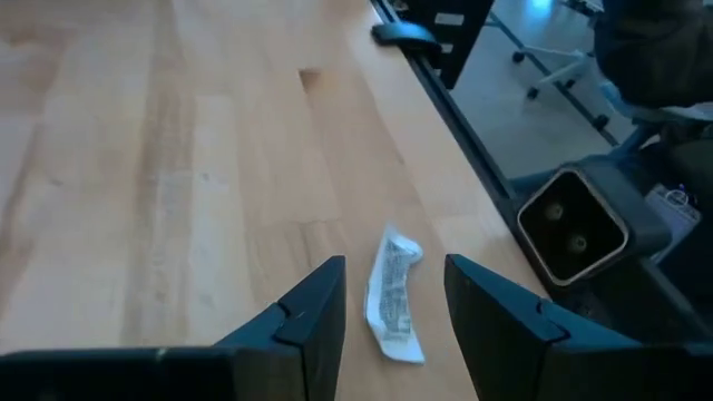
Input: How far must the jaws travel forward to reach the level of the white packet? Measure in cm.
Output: 2.8 cm
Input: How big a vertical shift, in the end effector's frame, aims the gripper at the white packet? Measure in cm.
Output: 3.8 cm down
